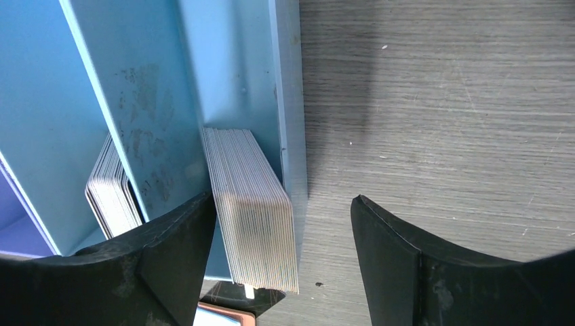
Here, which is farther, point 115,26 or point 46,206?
point 46,206

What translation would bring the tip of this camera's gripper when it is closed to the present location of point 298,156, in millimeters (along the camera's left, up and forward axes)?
(-8, 21, 3)

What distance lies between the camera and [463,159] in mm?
172

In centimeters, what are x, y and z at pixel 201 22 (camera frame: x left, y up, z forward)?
(4.9, 7.9, 16.3)

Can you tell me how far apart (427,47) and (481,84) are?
3.5cm

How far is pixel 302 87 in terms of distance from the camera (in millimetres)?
166

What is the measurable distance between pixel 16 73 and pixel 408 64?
206mm

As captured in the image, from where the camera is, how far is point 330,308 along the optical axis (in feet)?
0.859

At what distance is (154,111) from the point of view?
0.146 meters

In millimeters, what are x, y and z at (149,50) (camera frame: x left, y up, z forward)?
(68, 55, 142)

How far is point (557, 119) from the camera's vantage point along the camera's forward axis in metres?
0.152

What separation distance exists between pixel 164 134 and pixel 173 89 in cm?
2.8

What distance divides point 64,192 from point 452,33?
0.235m

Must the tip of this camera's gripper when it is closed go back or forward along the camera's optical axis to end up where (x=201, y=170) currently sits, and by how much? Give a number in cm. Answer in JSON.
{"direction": "forward", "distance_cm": 4.2}

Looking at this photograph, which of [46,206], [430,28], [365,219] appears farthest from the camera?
[46,206]

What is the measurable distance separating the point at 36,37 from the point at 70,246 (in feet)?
0.405

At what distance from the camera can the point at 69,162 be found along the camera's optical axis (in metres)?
0.179

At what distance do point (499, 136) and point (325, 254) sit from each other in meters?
0.142

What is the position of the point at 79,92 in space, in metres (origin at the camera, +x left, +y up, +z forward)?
(0.132, 0.045, 0.183)

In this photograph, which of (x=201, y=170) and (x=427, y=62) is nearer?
(x=427, y=62)

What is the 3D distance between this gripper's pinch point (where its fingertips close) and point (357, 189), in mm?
68

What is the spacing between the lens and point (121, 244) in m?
0.079

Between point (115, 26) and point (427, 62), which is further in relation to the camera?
point (427, 62)

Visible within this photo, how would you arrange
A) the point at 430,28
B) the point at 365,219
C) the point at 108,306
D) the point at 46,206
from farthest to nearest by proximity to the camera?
the point at 46,206 → the point at 430,28 → the point at 365,219 → the point at 108,306

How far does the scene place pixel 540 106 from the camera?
0.150 metres

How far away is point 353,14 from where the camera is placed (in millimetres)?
148

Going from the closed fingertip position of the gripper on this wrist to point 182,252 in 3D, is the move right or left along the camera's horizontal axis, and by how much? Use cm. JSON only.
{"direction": "left", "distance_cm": 3.4}
